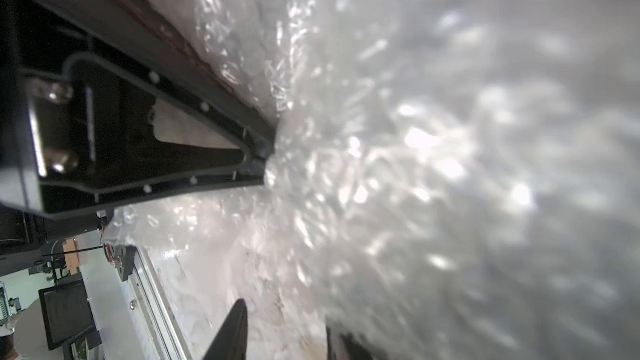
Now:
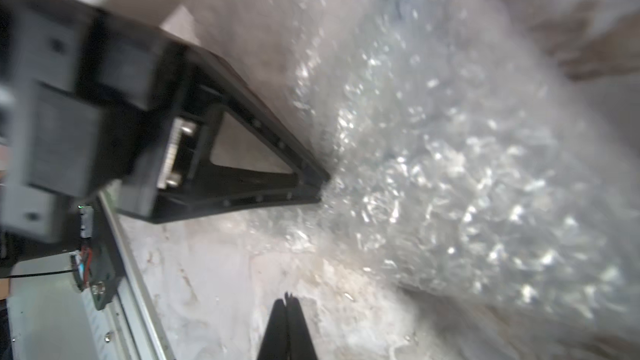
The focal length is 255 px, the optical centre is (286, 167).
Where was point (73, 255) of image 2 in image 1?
[98, 233]
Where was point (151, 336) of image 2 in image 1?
[161, 306]
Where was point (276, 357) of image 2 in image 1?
on the gripper
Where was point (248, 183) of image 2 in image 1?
moved
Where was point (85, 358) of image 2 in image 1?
[126, 320]
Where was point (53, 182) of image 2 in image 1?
moved
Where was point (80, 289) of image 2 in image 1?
[112, 262]
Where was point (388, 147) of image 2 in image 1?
moved
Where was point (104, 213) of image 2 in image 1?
hidden
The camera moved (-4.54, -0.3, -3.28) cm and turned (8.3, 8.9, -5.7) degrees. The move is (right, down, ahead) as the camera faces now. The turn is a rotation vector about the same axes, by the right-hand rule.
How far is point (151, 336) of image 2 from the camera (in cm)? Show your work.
Same point in image 1: (161, 306)
Lens distortion: small, but non-square pixels can throw off triangulation
Depth by eye ≈ 24.1 cm
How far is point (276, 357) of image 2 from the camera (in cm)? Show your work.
Same point in image 1: it moves with the camera, so can't triangulate
Depth by eye ≈ 6.7 cm
